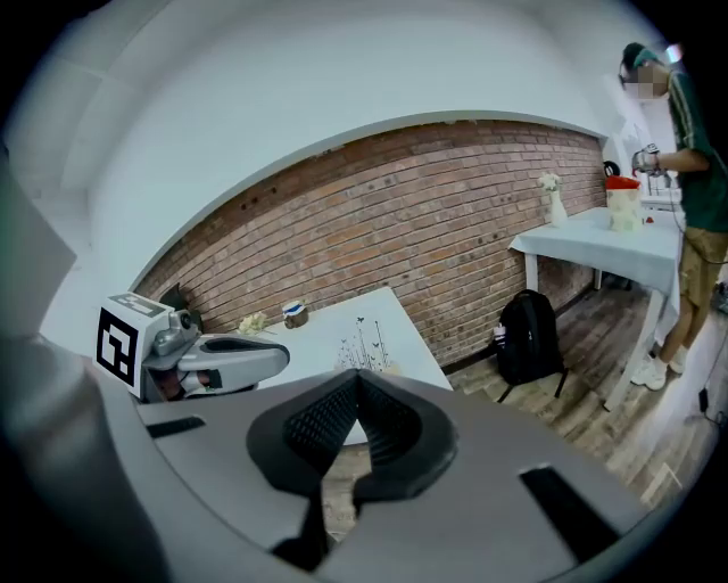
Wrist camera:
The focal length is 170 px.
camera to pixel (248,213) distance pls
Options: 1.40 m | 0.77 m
0.77 m
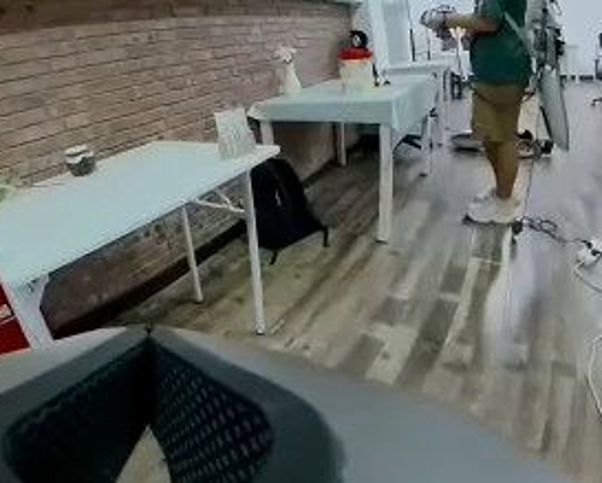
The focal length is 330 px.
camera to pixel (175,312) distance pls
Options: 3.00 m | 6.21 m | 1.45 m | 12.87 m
1.45 m
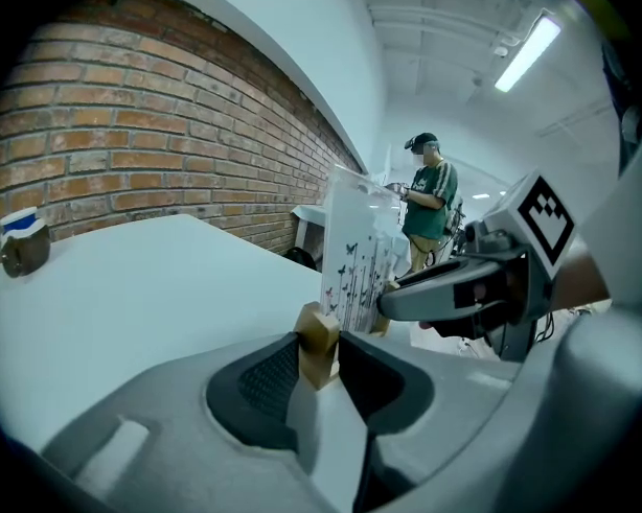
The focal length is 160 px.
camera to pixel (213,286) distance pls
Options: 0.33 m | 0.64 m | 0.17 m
0.17 m
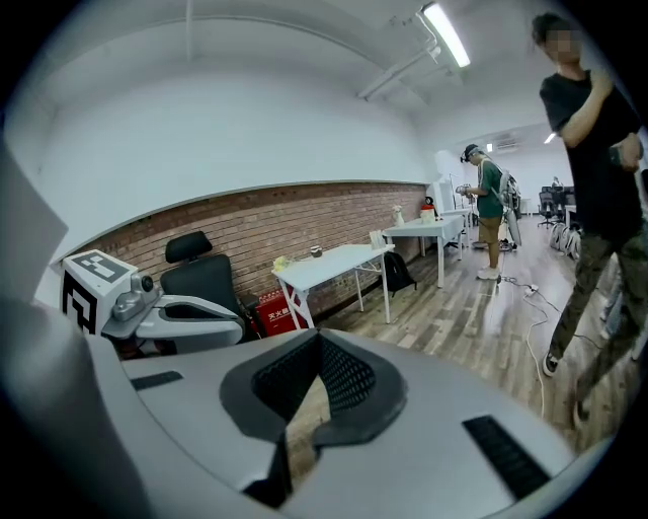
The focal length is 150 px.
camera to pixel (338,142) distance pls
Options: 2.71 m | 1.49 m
1.49 m
